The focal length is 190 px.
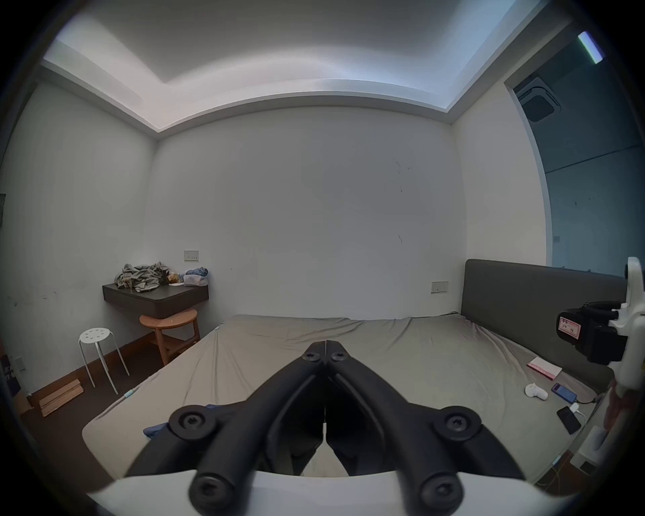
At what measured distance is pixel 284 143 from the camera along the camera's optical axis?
142.5cm

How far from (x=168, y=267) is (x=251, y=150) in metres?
1.380

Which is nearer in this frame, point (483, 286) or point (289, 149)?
point (483, 286)

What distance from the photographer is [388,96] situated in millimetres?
1212

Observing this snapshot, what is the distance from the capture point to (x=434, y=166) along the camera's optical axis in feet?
4.566

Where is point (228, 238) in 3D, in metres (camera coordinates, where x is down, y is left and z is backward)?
(-0.171, 0.790, -1.476)

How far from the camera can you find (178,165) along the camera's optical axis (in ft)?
4.747

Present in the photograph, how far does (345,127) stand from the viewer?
140.3cm

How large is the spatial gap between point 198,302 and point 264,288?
1.937ft

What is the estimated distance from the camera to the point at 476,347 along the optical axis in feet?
2.738

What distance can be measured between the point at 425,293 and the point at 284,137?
1793 mm

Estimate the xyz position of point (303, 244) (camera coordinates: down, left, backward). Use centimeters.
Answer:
(-10.7, 14.9, -145.9)

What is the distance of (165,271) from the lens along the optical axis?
53.24 inches

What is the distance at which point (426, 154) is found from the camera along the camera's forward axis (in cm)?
138.9

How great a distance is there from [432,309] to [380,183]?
1.157m

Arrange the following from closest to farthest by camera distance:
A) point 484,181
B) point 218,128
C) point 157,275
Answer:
point 484,181, point 157,275, point 218,128

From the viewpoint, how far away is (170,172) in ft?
4.760

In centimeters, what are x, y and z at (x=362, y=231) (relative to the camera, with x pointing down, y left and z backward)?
(-21.1, -30.5, -144.1)

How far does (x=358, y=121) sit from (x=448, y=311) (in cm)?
188.5

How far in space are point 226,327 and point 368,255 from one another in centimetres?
119.7

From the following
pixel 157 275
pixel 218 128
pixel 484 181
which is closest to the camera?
pixel 484 181
